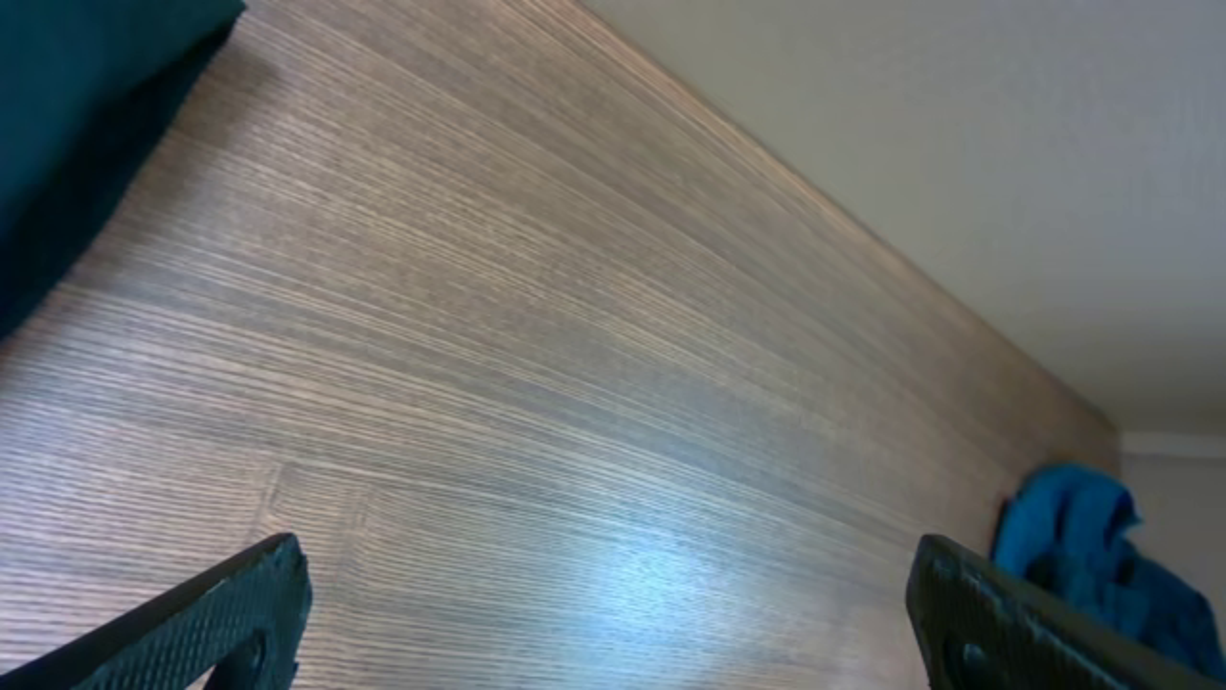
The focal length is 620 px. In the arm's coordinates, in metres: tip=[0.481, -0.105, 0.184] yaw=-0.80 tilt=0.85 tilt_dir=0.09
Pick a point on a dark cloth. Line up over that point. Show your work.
Dark cloth: at (104, 58)
Going straight down, the gripper lands at: (331, 491)
Error right in the image ~ -0.083 m
Error up in the image ~ 0.128 m
Image right, in the arm's axes = (cos(yaw), sin(yaw)) = (cos(-0.80), sin(-0.80)) = (0.697, -0.717)
Image up, in the arm's axes = (-sin(yaw), cos(yaw)) = (0.717, 0.697)
Move = error right * image right + error up * image up = -0.083 * (0.697, -0.717) + 0.128 * (0.717, 0.697) = (0.034, 0.149) m
Goal = tip + move = (0.481, -0.105) + (0.034, 0.149) = (0.515, 0.044) m
Length of the move = sqrt(0.034**2 + 0.149**2) = 0.153 m
Lined up already (within 0.02 m)? 0.153 >= 0.02, so no
